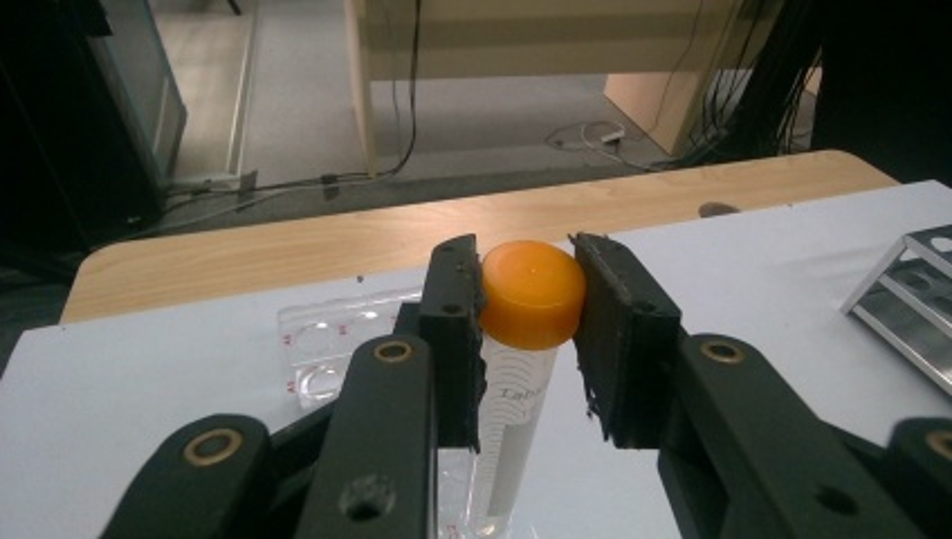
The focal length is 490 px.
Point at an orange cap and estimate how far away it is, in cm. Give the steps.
Pixel: (533, 279)
Edge pixels: (487, 293), (583, 297)
Apparent span = √((583 - 487)² + (297 - 293)²) = 96 px
True span ≈ 1.9 cm
Depth = focal length × true span / apparent span = 490 × 1.9 / 96 = 9.7 cm
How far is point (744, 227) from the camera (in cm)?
42.0
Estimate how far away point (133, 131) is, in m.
1.152
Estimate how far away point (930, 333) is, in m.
0.312
